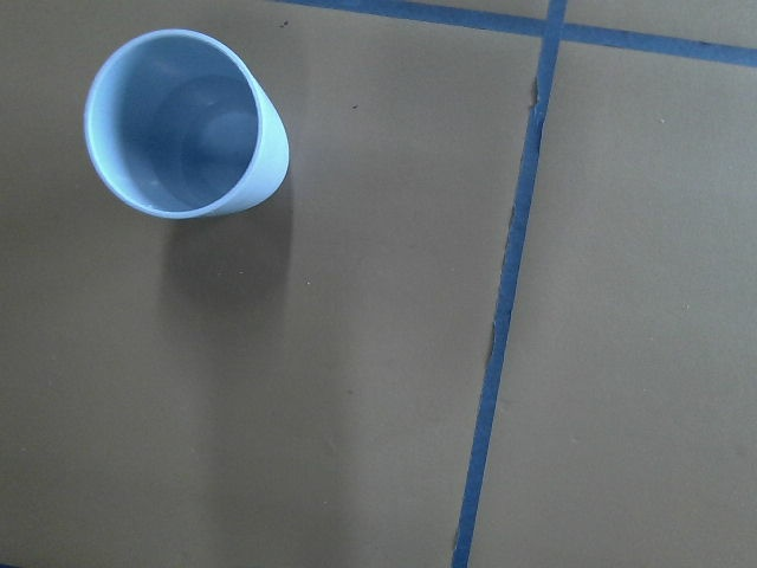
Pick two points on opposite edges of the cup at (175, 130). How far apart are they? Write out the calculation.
Real size ≈ 7.9 cm
Endpoints: (97, 170), (260, 88)
Size in the image = sqrt((260 - 97)^2 + (170 - 88)^2) = 182 px
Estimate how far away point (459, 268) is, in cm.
33.6
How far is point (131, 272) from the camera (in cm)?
34.5
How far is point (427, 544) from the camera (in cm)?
35.2
